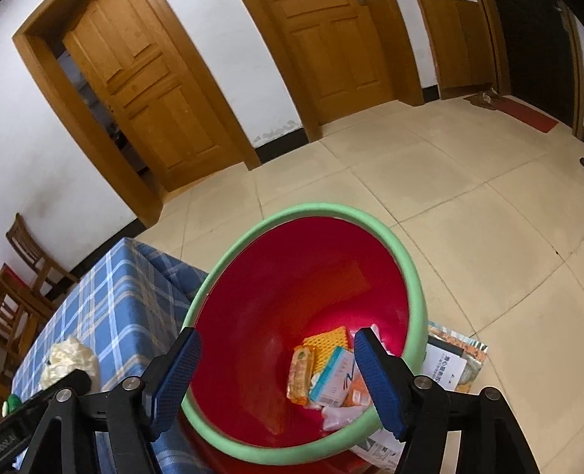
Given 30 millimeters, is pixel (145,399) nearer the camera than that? no
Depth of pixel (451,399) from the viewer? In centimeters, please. about 6.2 centimeters
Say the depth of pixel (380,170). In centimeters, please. about 117.9 centimeters
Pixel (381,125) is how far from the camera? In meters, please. about 1.514 meters
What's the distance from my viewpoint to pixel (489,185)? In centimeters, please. about 86.1 centimeters
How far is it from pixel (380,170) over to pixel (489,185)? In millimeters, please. about 540 millimeters
